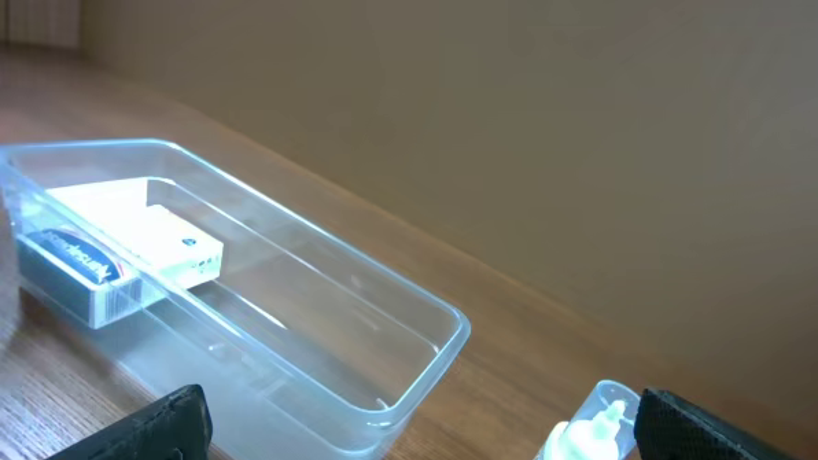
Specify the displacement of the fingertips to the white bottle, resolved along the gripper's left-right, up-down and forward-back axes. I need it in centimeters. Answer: right 7 cm, down 11 cm, forward 9 cm
